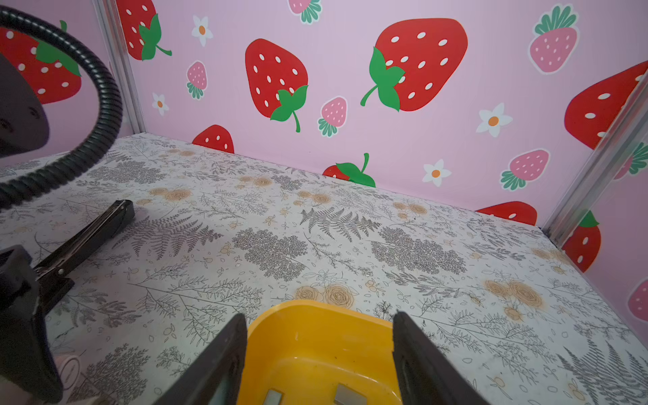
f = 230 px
[request] From the camera, how far is the yellow tray at (316, 336)? In centimetres, please.
[reply] 21.3 centimetres
[request] Tell me if the spot at pixel (127, 184) is farther away than the long black stapler at (88, 235).
[reply] yes
[request] The spot at pixel (140, 54): less than 30 centimetres from camera?
[reply] no
[request] Of the spot at pixel (388, 216) and the spot at pixel (220, 84), which sits deeper in the scene?
[reply] the spot at pixel (220, 84)
[request] So how far is the yellow tray at (316, 336) from the long black stapler at (88, 235)? In centimetres, please.
[reply] 32.6 centimetres
